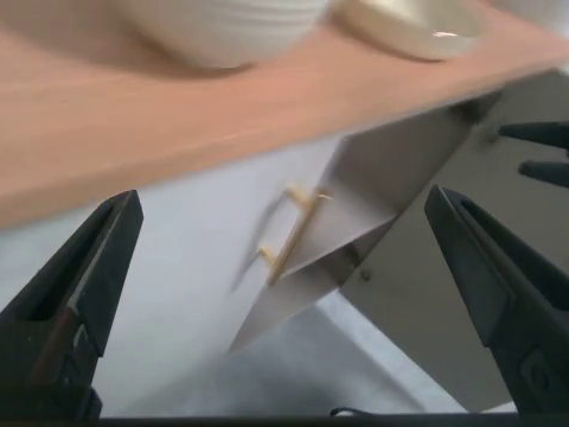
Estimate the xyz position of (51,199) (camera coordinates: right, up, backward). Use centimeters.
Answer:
(-9.2, 0.5, -14.6)

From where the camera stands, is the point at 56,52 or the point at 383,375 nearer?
the point at 56,52

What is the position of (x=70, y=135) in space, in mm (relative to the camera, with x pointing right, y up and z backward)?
(-93, 34, -162)

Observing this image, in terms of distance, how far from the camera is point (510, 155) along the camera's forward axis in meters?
0.611

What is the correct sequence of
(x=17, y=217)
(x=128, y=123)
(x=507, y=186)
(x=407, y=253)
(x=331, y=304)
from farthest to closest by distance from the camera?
(x=331, y=304) > (x=407, y=253) > (x=507, y=186) > (x=128, y=123) > (x=17, y=217)

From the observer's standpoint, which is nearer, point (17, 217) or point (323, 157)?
point (17, 217)

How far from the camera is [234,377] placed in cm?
86.0

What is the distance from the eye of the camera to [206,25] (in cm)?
18.3

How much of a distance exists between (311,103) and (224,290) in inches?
9.34

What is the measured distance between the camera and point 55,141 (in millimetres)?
157

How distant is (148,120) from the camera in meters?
0.184

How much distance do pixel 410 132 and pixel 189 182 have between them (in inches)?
22.97

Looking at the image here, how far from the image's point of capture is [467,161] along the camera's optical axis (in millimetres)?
661

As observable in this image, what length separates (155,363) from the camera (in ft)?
1.442

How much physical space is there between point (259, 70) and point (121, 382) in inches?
14.34

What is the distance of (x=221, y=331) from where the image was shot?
519mm

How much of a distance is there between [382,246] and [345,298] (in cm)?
20.6

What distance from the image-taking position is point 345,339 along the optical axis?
1009 millimetres

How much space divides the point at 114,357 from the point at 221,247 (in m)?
0.152

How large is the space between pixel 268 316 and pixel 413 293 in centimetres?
31.5

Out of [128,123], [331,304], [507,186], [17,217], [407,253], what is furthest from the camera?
[331,304]

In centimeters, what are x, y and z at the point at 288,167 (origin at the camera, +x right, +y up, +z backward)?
(0.3, 3.5, -30.2)

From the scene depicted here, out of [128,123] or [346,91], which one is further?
[346,91]
